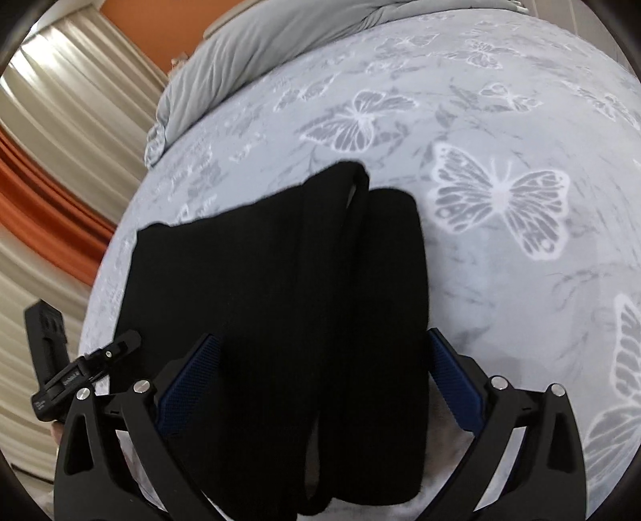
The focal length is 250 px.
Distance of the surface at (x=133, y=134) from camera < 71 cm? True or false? False.
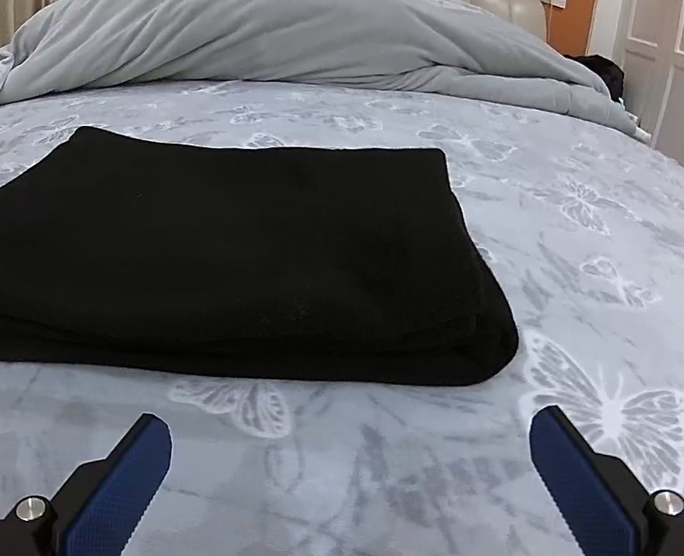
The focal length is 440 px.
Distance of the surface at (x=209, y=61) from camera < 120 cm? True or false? True.
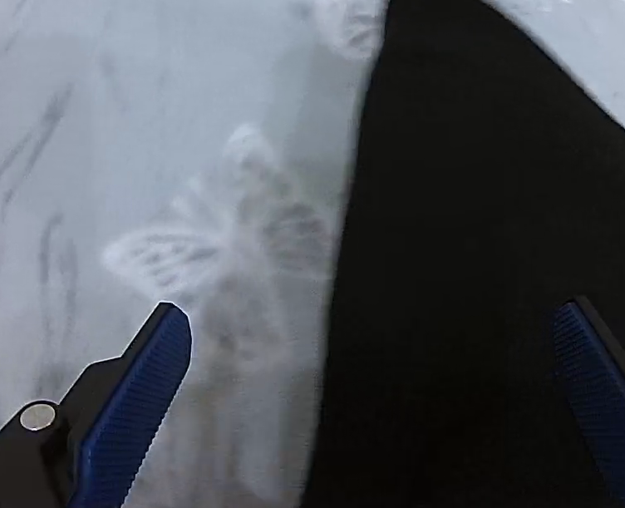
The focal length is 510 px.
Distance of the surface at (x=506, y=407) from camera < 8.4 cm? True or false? False.
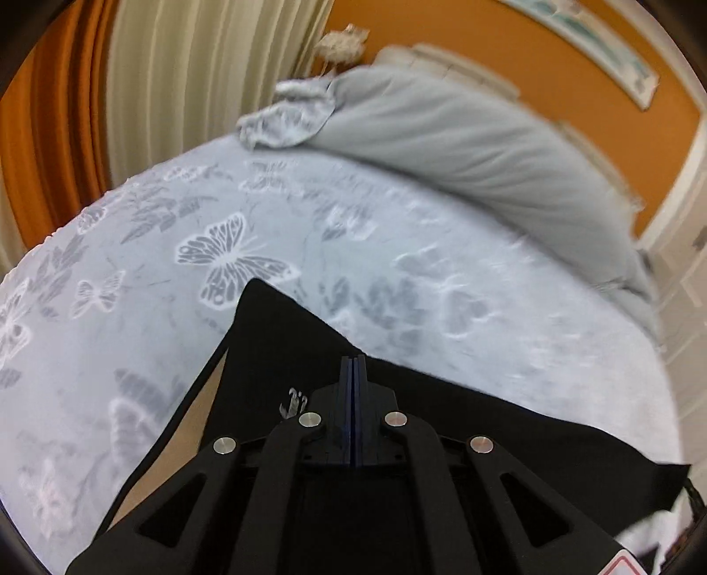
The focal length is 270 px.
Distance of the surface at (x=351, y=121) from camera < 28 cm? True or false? False.
